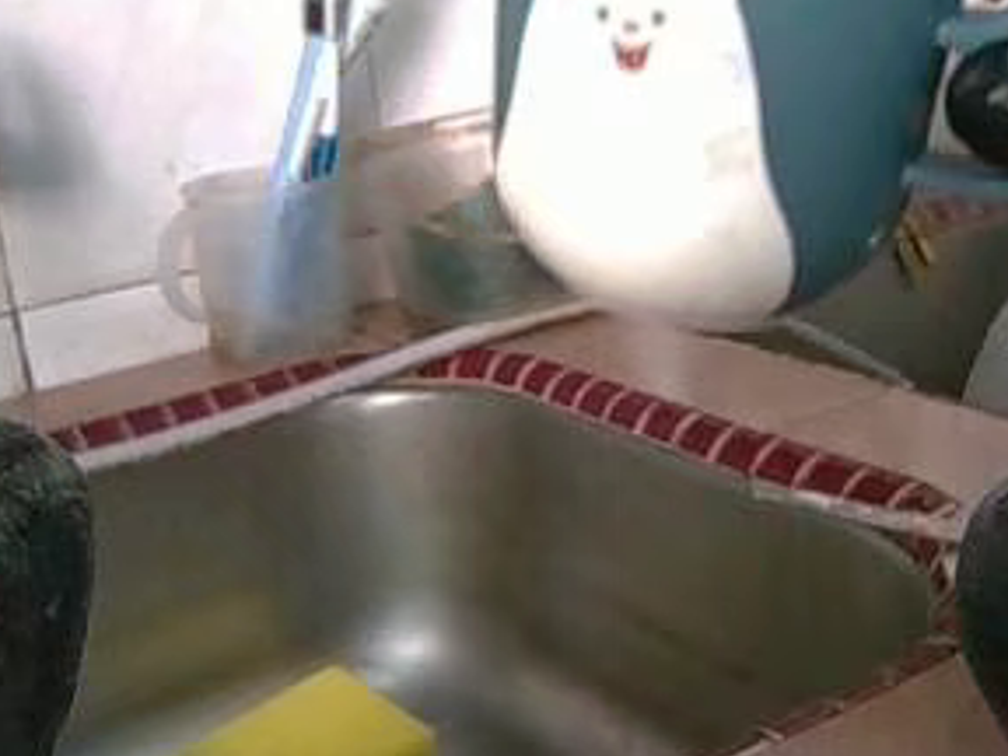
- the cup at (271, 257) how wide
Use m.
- Probably around 0.085 m.
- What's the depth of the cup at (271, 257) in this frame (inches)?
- Looks like 24.0 in.
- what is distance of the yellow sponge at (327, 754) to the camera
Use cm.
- It's about 56.4 cm away.
